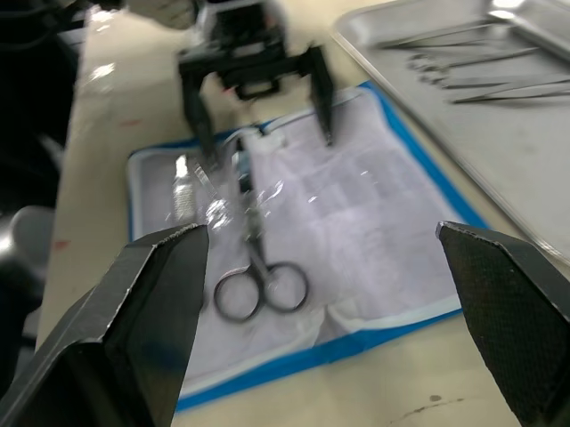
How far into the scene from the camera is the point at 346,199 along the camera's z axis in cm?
21.4

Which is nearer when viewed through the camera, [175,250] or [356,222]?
[175,250]

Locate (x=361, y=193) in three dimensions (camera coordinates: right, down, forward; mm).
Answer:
(47, -11, 217)

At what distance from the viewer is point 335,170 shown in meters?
0.232

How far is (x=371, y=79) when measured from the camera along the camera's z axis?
303 mm

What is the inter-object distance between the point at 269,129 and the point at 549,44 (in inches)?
11.28

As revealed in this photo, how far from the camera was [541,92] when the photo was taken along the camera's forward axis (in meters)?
0.280

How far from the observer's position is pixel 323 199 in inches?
8.50

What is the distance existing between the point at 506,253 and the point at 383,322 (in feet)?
0.338

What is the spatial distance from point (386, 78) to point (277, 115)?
10.5 cm

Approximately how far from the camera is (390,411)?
142mm

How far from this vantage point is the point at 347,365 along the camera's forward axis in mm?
153

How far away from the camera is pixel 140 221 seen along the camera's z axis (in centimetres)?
22.0

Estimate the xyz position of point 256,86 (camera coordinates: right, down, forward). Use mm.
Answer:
(-21, -92, 257)

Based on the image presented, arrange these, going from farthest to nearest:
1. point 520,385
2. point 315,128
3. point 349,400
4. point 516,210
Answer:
point 315,128, point 516,210, point 349,400, point 520,385

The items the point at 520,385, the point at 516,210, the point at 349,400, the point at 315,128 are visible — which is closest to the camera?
the point at 520,385

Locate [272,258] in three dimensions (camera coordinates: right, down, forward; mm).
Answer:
(-7, 25, 190)

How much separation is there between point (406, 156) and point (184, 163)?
0.154 meters

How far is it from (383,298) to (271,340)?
0.058m

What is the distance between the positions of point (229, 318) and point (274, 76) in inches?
6.64

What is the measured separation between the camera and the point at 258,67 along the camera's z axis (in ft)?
0.790

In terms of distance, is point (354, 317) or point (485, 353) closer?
point (485, 353)

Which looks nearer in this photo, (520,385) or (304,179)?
(520,385)
